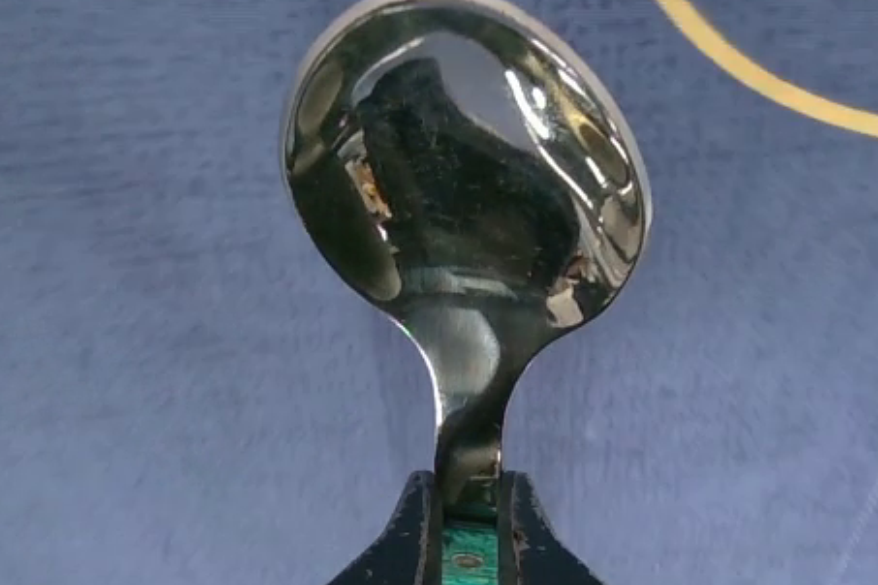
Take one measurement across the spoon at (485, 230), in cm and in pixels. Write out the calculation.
True size ~ 4.5 cm
Edges: (358, 292), (638, 157)
Apparent size = sqrt((638 - 358)**2 + (292 - 157)**2) = 311 px
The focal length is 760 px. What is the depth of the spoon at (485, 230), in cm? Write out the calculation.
Depth = focal length * true size / apparent size = 760 * 4.5 / 311 = 11.0 cm
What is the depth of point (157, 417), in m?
0.175
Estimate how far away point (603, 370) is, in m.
0.171
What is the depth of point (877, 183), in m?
0.144
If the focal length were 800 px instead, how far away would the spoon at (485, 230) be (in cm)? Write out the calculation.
Depth = focal length * true size / apparent size = 800 * 4.5 / 311 = 11.6 cm
